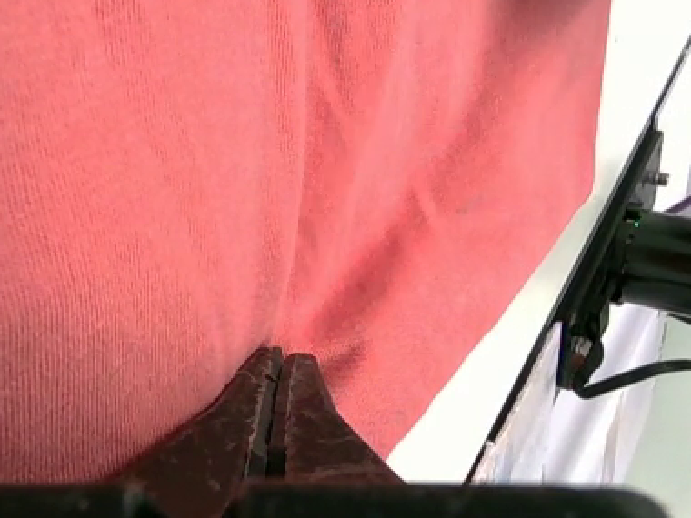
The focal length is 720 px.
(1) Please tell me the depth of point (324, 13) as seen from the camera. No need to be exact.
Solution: The camera is 14 cm from point (324, 13).
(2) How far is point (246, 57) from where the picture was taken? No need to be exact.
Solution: 12 cm or so.
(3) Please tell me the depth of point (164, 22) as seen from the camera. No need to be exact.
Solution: Around 10 cm.
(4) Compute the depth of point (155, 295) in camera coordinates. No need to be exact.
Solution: Roughly 11 cm.
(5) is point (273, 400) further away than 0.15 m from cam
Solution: No
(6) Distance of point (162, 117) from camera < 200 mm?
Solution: Yes
